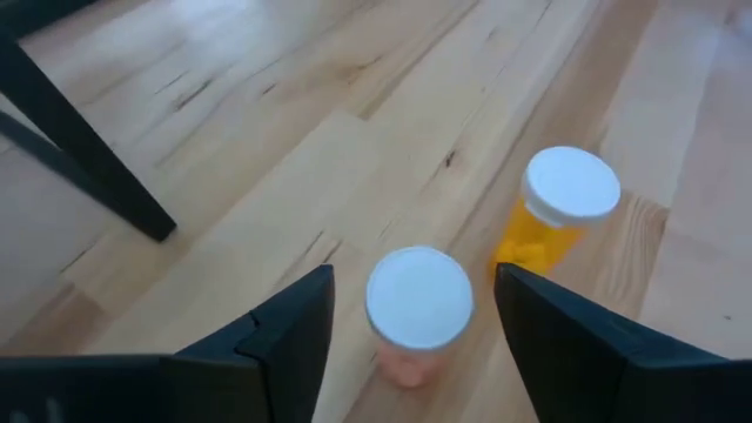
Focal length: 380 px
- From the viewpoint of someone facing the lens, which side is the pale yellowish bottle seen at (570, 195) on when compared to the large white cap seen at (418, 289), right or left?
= left
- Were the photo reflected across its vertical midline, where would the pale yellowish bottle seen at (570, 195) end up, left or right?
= left
